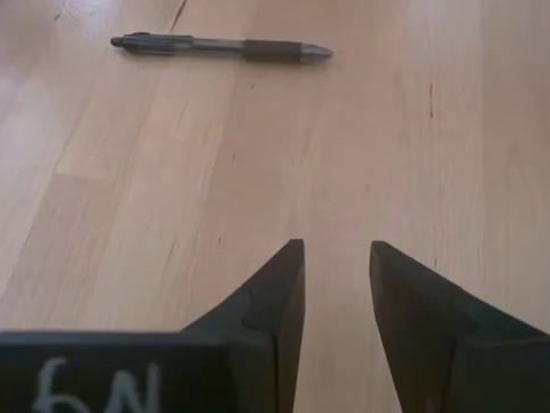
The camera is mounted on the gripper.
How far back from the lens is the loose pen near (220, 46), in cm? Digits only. 23.0
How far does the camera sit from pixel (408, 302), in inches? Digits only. 2.9
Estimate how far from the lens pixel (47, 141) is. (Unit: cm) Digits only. 22.9
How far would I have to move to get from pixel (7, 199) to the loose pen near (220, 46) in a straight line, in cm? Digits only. 15.1
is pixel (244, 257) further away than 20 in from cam No.
